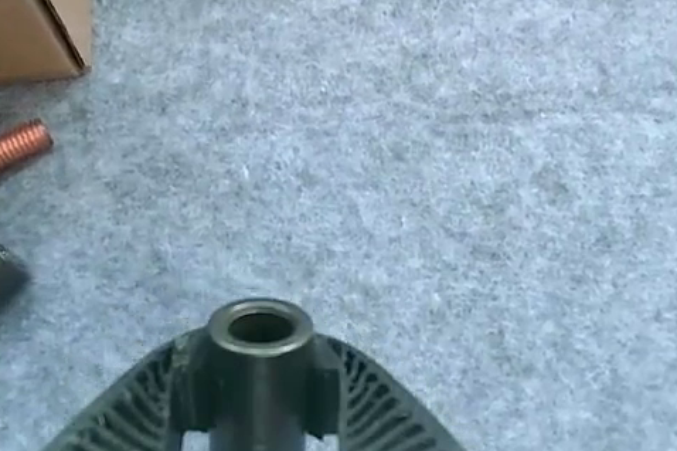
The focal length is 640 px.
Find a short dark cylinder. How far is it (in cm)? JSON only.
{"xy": [259, 345], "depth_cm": 10.8}
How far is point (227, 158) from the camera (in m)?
0.191
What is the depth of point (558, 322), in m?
0.171
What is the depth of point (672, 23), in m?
0.201
